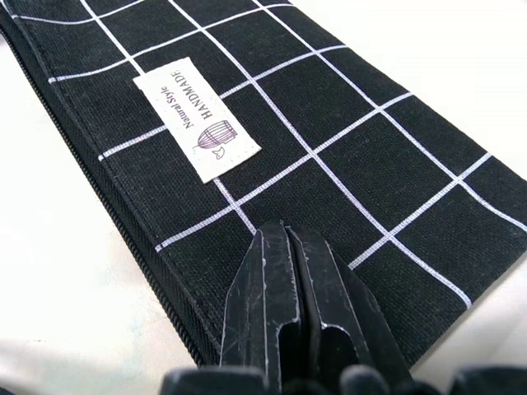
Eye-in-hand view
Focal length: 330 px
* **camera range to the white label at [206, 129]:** 11.8 centimeters
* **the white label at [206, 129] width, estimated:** 2.3 centimeters
